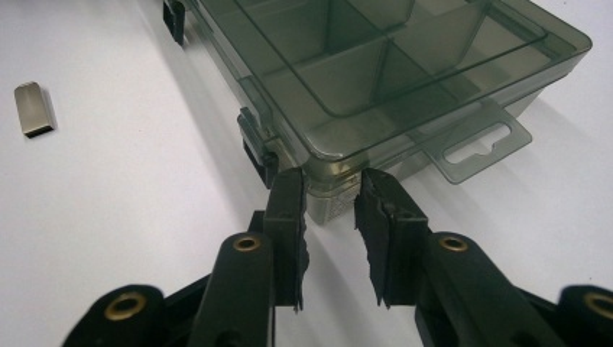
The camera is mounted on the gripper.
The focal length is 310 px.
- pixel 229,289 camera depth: 2.2 inches.
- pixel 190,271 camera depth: 4.9 inches.
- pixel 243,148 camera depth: 5.7 inches.
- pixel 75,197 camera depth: 5.5 inches.
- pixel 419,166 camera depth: 5.8 inches.
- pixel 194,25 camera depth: 7.8 inches.
